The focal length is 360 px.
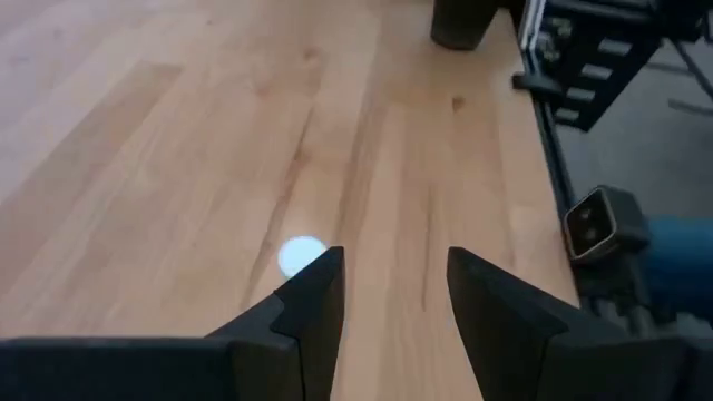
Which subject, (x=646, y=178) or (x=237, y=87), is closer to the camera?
(x=237, y=87)

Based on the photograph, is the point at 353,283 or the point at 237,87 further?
the point at 237,87

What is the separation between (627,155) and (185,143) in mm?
1830

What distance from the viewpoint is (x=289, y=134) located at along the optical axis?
0.33 m

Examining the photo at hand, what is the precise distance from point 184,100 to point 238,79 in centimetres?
6.0

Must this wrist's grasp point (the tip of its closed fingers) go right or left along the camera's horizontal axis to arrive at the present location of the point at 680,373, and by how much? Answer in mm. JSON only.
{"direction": "right", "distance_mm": 22}

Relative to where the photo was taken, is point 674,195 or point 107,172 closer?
point 107,172

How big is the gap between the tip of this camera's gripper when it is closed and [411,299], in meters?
0.15

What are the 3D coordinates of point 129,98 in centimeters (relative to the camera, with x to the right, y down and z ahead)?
(-21.5, -9.9, 33.5)

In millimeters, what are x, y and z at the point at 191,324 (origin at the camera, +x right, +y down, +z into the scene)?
(-103, 74, 220)

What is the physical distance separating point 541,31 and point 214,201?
1.793ft

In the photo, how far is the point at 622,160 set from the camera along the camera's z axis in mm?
1531

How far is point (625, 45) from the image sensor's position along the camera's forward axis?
551 mm

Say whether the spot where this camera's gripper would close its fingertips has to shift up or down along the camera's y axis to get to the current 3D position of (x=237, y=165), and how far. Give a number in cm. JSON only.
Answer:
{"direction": "up", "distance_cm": 5.2}

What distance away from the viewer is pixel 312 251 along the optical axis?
19.1cm

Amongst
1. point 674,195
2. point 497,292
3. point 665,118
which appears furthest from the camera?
point 665,118

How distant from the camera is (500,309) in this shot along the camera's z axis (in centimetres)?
7.1

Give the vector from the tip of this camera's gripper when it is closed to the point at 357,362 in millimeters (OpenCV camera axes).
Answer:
(-12, 77, 109)

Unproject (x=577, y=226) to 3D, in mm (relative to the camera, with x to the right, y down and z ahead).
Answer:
(169, 17, 278)

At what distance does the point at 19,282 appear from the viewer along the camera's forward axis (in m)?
0.22

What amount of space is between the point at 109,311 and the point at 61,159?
0.477 feet

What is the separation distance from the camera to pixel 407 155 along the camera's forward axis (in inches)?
13.15

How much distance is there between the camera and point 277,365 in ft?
0.17

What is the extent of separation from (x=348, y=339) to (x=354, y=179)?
0.13 metres

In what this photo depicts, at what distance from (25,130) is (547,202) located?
17.72 inches

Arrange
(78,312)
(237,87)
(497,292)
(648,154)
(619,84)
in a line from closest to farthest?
(497,292), (78,312), (237,87), (619,84), (648,154)

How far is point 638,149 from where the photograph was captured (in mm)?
1595
